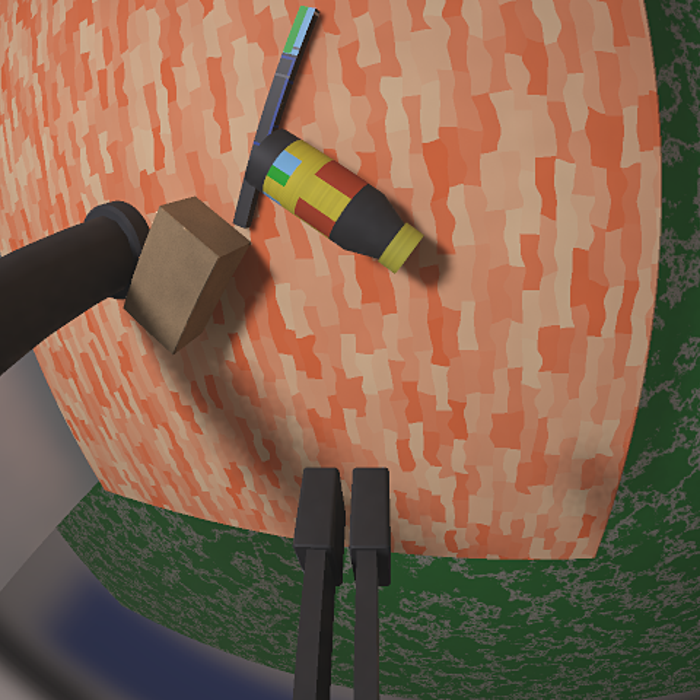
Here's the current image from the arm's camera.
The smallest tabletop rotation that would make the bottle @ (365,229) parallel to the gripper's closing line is 35°.
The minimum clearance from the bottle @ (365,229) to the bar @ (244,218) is 0.5 centimeters.
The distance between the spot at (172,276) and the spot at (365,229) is 14.9 centimeters.
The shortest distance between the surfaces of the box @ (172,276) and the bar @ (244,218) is 0.6 centimeters.
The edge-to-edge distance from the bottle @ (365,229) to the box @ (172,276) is 4.7 centimeters.
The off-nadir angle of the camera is 33°.
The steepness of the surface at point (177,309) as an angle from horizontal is 0°.
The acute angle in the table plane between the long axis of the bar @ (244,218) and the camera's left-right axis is 71°.
